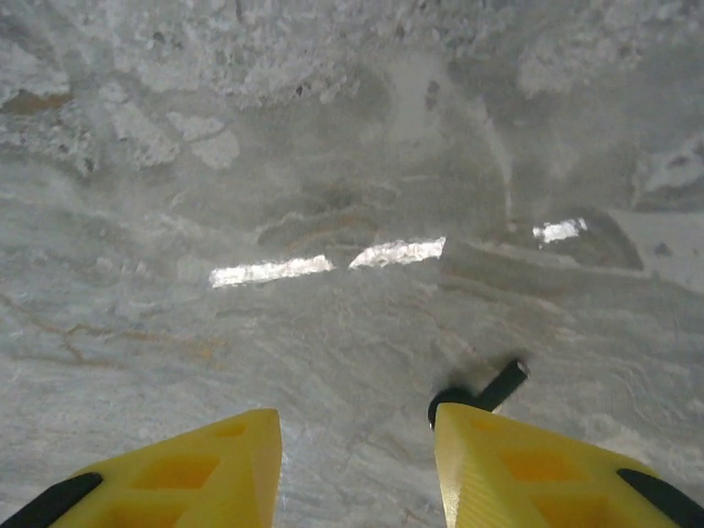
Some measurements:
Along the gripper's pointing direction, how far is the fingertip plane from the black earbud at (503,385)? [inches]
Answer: 0.9
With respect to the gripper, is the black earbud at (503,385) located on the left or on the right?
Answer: right
